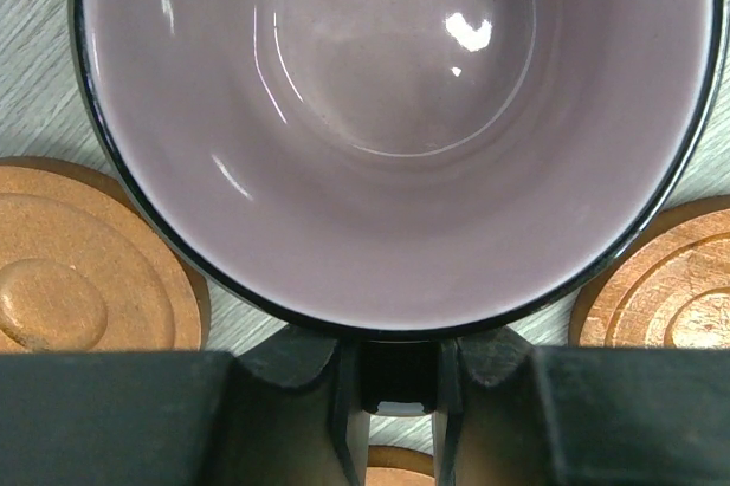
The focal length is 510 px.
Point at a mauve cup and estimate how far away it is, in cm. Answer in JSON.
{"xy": [399, 96], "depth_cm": 15.5}
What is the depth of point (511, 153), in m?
0.13
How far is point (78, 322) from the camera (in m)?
0.18
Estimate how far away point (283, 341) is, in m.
0.09
